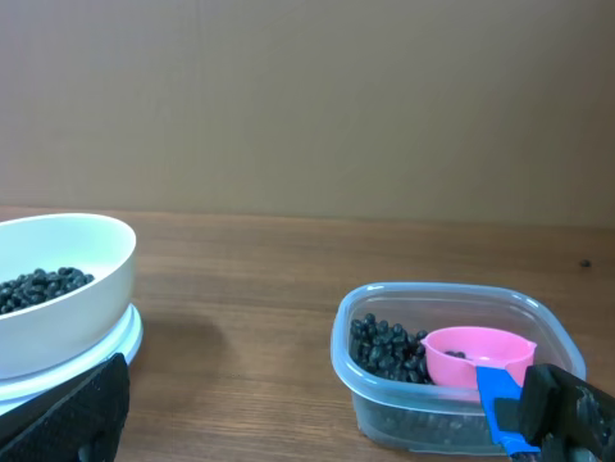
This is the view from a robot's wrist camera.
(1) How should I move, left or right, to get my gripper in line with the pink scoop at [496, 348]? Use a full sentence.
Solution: To center on the pink scoop at [496, 348], the arm must translate right.
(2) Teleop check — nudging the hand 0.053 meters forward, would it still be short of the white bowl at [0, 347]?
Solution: yes
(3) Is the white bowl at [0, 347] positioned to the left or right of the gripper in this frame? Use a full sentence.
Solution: To bring the tool in line with the white bowl at [0, 347], nudge it left.
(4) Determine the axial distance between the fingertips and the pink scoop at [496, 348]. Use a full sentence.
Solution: The remaining forward travel before the fingers are even with the pink scoop at [496, 348] is 7.1 inches.
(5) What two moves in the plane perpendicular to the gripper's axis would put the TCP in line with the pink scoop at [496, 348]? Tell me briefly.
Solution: You'd move 4.9 inches to the right and 5.6 inches down.
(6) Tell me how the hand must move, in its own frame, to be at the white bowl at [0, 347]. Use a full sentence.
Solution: Go 8.1 inches to the left, 4.0 inches down and 5.1 inches forward.
